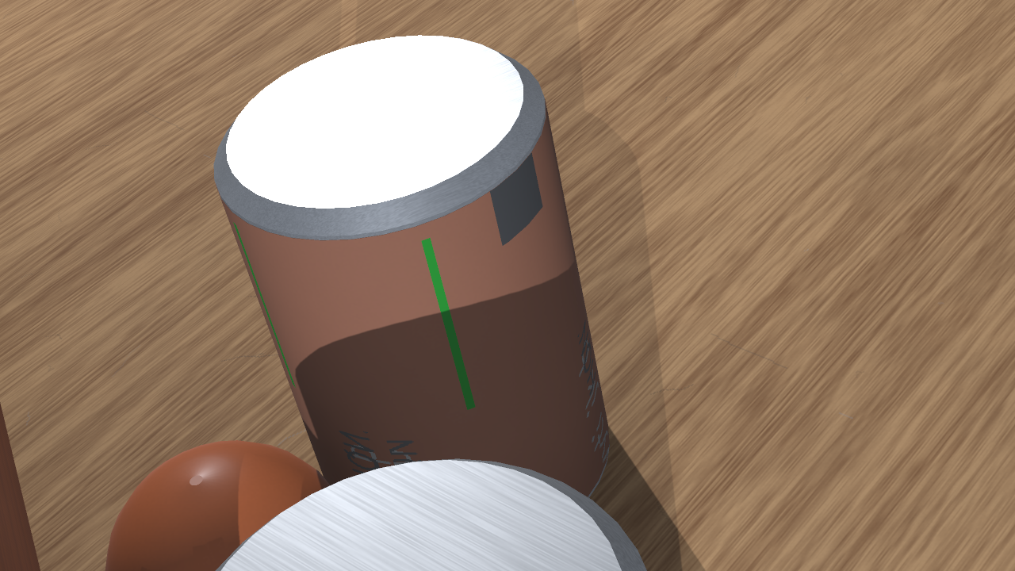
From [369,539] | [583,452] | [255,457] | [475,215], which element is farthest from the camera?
[583,452]

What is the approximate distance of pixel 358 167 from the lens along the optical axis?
1.033 ft

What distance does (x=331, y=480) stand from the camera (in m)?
0.370

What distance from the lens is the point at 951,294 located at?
0.416 metres

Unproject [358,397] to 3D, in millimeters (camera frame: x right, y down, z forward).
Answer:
(-33, 25, 335)

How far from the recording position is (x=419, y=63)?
0.344m

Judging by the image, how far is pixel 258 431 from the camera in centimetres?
42.3

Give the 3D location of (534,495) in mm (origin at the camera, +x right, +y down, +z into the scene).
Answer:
(4, 32, 235)

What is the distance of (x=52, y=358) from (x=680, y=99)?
0.724 feet

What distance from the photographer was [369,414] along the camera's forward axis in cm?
33.8

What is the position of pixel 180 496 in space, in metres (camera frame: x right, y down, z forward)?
(-0.070, 0.045, 0.327)

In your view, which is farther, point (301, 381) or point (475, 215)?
point (301, 381)

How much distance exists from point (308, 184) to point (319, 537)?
98mm

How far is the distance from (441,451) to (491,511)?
0.109 metres

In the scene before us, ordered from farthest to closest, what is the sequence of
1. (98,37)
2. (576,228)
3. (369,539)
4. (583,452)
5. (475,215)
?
(98,37)
(576,228)
(583,452)
(475,215)
(369,539)

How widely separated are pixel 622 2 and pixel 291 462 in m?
0.287

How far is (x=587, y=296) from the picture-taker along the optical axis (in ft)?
1.452

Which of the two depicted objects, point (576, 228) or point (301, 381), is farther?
point (576, 228)

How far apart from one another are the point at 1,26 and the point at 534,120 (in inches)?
15.91

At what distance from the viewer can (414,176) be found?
1.013 feet

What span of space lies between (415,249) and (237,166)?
0.046 m

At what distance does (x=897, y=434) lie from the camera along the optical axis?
38.0cm

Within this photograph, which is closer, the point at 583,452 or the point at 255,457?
the point at 255,457
